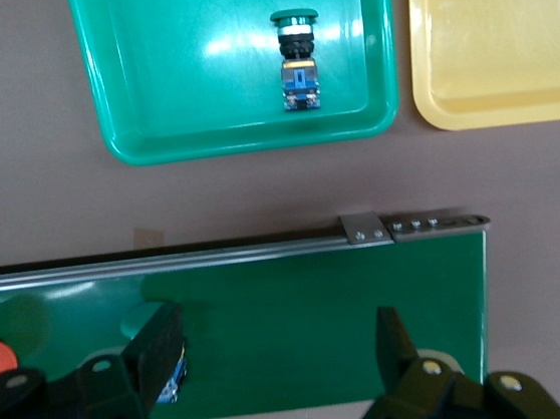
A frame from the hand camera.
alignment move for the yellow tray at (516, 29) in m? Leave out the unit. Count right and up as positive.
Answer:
(0.193, 0.169)
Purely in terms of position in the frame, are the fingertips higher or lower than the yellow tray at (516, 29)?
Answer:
lower
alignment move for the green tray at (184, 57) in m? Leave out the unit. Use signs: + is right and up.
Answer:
(-0.094, 0.145)
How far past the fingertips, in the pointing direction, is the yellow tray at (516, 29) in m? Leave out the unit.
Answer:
0.188
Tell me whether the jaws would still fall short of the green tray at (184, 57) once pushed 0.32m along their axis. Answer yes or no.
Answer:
no
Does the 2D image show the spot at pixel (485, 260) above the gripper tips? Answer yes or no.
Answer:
yes
